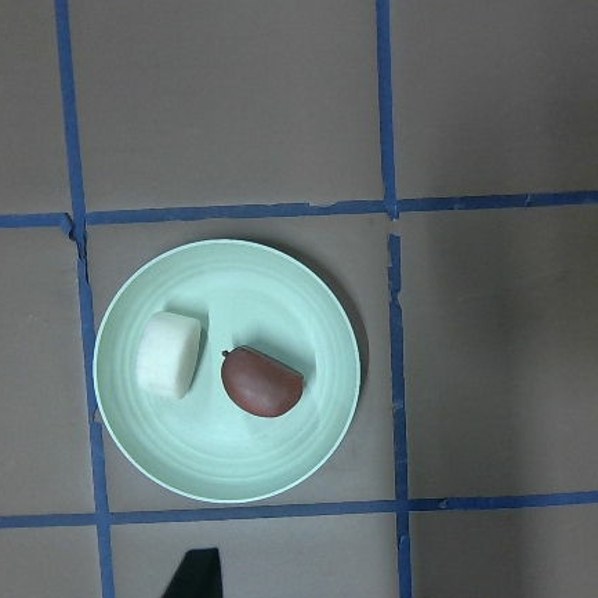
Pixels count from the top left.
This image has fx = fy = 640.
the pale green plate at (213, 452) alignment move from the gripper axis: 13.4 centimeters left; 7.5 centimeters down
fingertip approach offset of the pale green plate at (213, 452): 34.1 centimeters
